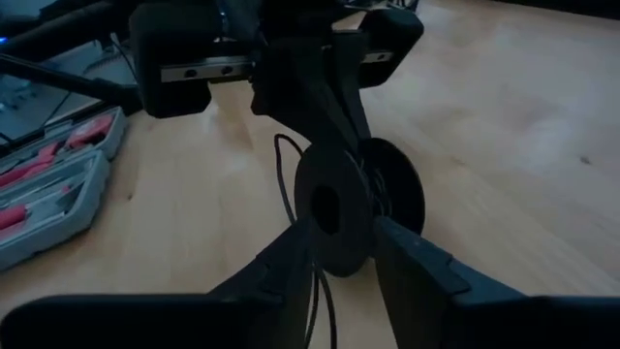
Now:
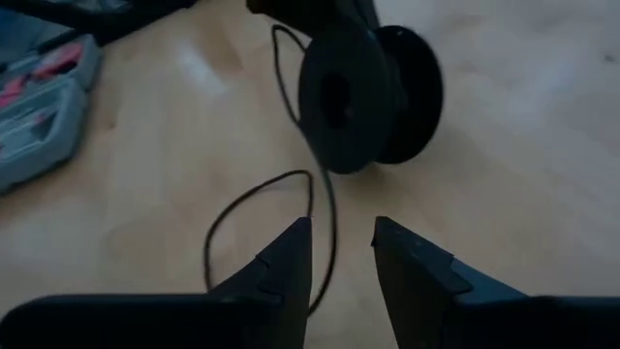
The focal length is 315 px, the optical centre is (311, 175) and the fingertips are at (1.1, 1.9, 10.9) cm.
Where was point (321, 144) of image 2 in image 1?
[314, 250]
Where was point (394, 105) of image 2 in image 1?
[379, 211]
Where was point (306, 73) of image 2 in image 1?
[299, 183]
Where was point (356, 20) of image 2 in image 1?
[344, 133]
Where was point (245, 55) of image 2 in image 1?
[255, 136]
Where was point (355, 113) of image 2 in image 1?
[343, 221]
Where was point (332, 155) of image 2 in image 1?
[327, 258]
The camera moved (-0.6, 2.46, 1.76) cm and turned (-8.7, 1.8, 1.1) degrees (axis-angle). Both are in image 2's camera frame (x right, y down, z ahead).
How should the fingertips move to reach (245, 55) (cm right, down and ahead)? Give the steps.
Match in image 1: (255, 136)
Lens distortion: small
With the camera's turn undone = (255, 136) rotated by (8.7, -1.8, -1.1) degrees = (242, 87)
Parallax in y = 87 - 55 = 32 px
Pixels from centre = 87 - 175 = -88 px
Depth = (focal length * move down - pixels from centre * move ahead) / parallax = (315 * 2.46 - (-88) * 1.76) / 32 = (774.9 - (-154.88)) / 32 = 929.78 / 32 = 29.1 cm
Right of the camera = (x - centre x) * depth / focal length = (245 - 311) * 29.1 / 315 = -6.1 cm
Down from the camera = (y - centre y) * depth / focal length = (55 - 175) * 29.1 / 315 = -11.1 cm
From the fingertips = (right, down, depth) - fingertips = (-6.1, -11.1, 29.1) - (1.1, 1.9, 10.9) = (-7.2, -13.0, 18.2) cm
Is that point where the fingertips would close? no
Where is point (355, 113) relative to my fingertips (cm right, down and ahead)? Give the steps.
Match in image 1: (343, 221)
Lens distortion: small
With the camera's turn undone = (343, 221) rotated by (8.7, -1.8, -1.1) degrees = (333, 172)
Parallax in y = 172 - 113 = 59 px
Pixels from centre = 172 - 175 = -3 px
Depth = (focal length * move down - pixels from centre * move ahead) / parallax = (315 * 2.46 - (-3) * 1.76) / 59 = (774.9 - (-5.28)) / 59 = 780.18 / 59 = 13.2 cm
Right of the camera = (x - centre x) * depth / focal length = (355 - 311) * 13.2 / 315 = 1.8 cm
Down from the camera = (y - centre y) * depth / focal length = (113 - 175) * 13.2 / 315 = -2.6 cm
From the fingertips = (right, down, depth) - fingertips = (1.8, -2.6, 13.2) - (1.1, 1.9, 10.9) = (0.7, -4.5, 2.3) cm
Is that point where the fingertips would close? no
